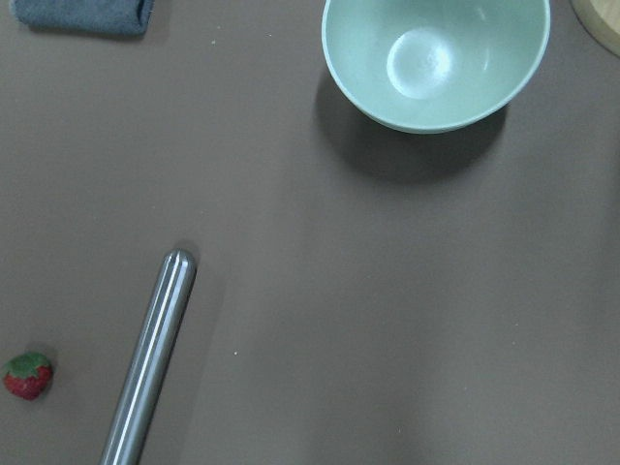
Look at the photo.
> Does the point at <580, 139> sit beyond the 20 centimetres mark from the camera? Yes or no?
Yes
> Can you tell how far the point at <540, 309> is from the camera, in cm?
29.5 centimetres from the camera.
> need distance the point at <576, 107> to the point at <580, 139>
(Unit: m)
That's roughly 0.022 metres.
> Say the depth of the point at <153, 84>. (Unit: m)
I'd say 0.362 metres.
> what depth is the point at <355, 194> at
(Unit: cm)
I'd estimate 32.4 centimetres.
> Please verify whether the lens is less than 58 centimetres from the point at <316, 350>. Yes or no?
Yes
